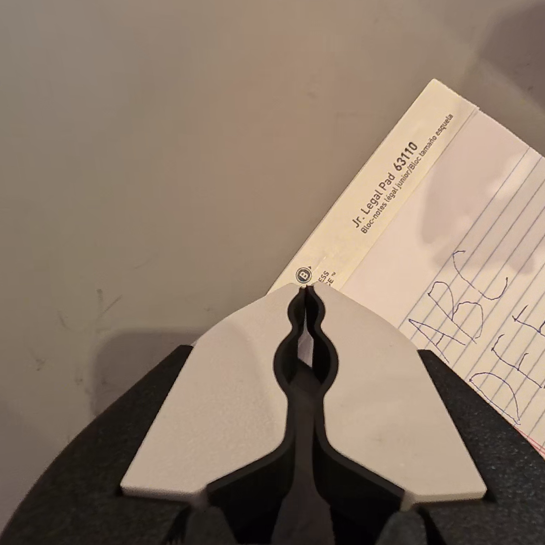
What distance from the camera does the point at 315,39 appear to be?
174mm

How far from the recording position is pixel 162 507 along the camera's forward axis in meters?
0.059

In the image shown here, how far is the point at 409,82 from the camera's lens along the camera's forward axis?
0.551ft

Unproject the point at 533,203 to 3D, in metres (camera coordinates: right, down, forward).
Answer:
(0.109, -0.028, 0.153)

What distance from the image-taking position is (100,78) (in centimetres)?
17.4

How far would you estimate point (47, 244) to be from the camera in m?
0.160

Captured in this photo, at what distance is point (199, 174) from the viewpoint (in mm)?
164

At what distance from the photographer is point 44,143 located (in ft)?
0.555

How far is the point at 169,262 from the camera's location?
0.157 metres

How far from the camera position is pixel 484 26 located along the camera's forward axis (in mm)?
172

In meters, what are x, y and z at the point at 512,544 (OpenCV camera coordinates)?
(0.036, 0.041, 0.050)
